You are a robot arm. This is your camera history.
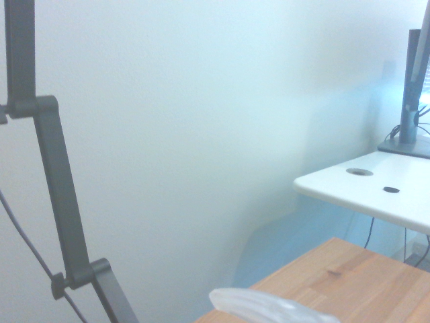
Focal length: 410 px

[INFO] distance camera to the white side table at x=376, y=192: 35.8in.
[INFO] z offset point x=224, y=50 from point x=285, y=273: 7.7in.
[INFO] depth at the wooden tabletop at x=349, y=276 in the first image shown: 24.2in.
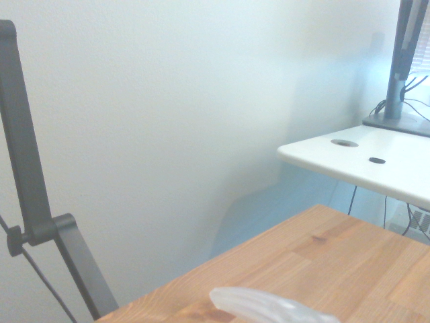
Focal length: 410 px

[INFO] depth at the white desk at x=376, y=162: 34.8in.
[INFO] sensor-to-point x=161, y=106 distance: 29.1in.
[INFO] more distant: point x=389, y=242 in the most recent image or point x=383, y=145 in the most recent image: Point x=383, y=145 in the most recent image.
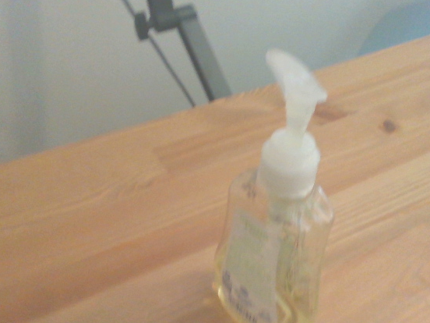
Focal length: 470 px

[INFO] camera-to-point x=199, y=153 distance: 17.0in.
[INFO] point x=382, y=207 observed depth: 15.4in.
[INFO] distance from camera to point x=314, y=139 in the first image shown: 44.3in.
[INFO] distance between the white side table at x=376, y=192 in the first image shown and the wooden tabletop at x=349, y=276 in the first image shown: 13.8in.
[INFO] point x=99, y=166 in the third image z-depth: 16.3in.
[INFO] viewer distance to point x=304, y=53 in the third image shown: 36.3in.
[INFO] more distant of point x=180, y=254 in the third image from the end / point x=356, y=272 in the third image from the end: Point x=180, y=254 in the third image from the end.
